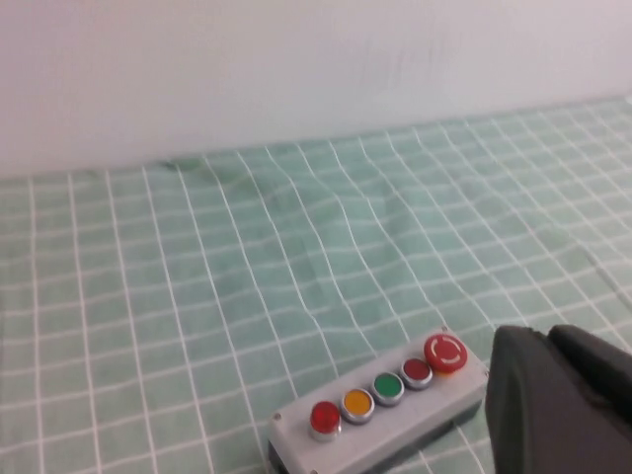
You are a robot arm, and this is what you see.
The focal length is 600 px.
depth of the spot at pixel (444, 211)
approx. 79.8 centimetres
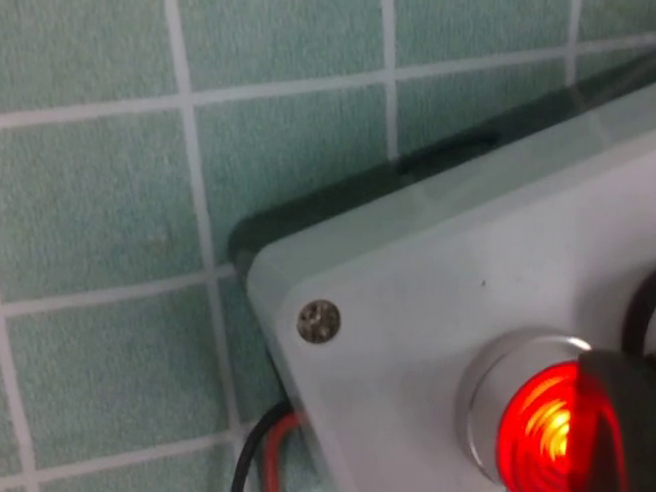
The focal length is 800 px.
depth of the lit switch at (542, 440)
approx. 11.9 centimetres
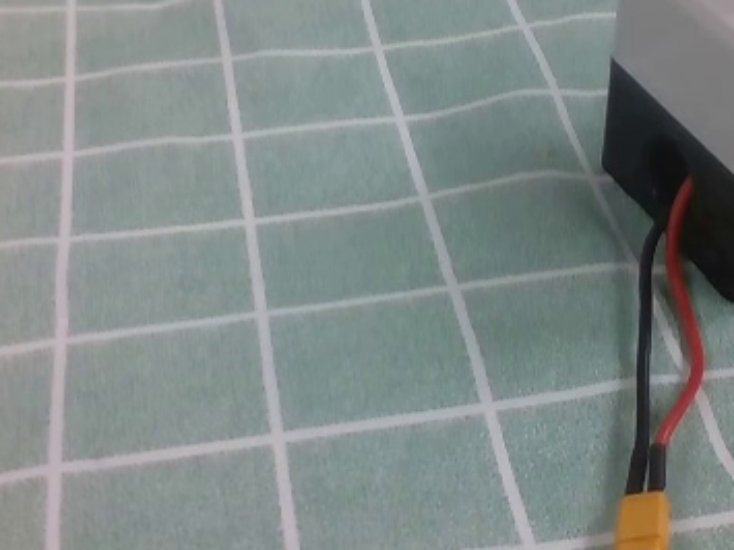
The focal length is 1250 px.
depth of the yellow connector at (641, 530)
approx. 24.7 centimetres
